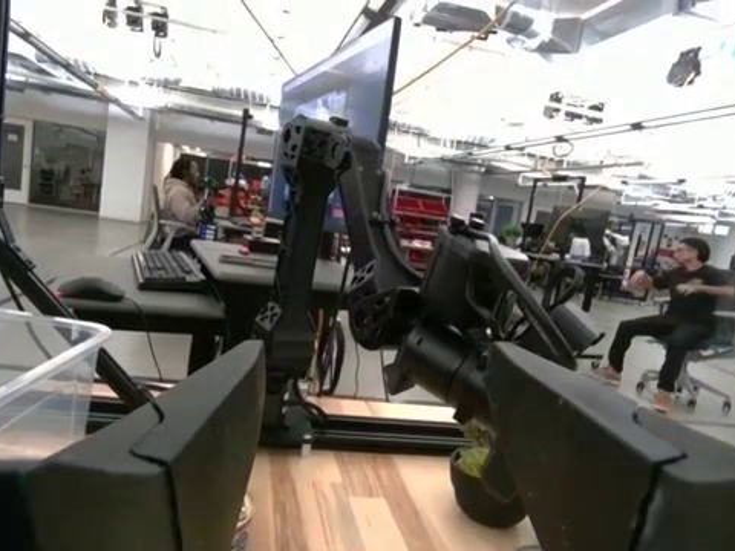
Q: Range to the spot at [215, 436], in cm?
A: Close to 7.2 cm.
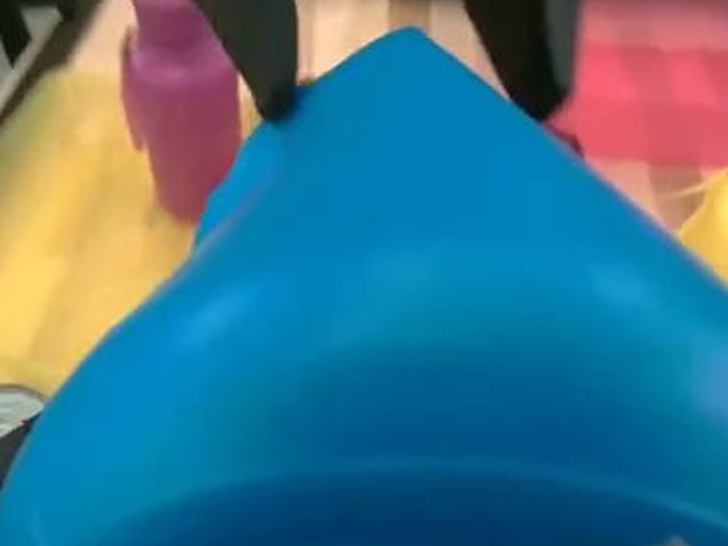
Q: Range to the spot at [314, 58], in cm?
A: Close to 64.3 cm.
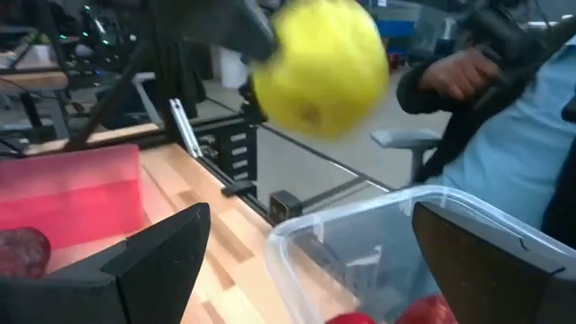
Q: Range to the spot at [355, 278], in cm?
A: Close to 25.6 cm.
